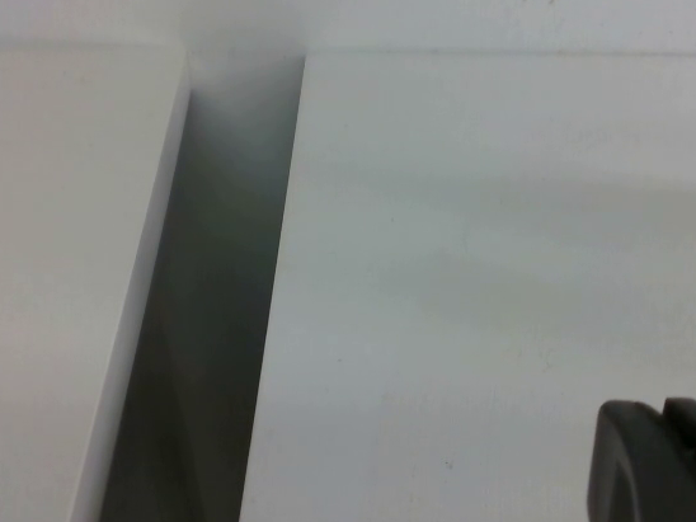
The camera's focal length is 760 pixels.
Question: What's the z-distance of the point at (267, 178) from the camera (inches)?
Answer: 24.4 in

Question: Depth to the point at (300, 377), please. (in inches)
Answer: 13.8 in

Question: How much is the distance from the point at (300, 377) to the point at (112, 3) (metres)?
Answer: 0.321 m

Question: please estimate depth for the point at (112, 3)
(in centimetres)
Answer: 52.8 cm

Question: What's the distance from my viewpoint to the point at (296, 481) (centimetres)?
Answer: 31.4 cm

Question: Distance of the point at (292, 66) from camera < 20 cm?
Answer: No

